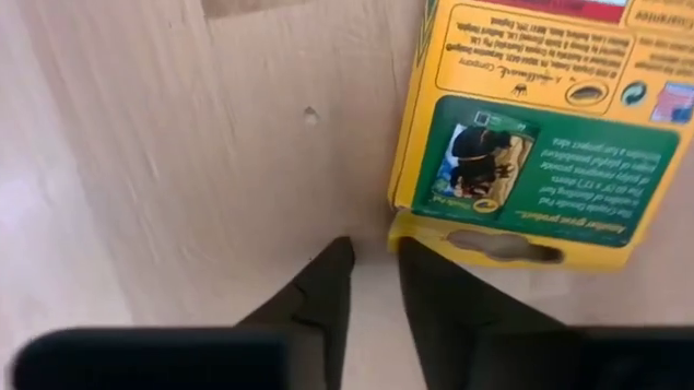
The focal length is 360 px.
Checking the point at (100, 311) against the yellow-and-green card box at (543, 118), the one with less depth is the yellow-and-green card box at (543, 118).
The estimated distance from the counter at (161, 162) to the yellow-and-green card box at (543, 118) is 9.6 cm.
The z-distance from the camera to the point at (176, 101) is 8.9 cm.
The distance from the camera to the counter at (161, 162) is 9.3 cm.
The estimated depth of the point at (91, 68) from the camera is 8.7 cm.
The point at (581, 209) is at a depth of 8.6 cm.
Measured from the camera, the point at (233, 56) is 8.7 cm away.
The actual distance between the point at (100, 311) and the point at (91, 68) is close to 6.9 cm.
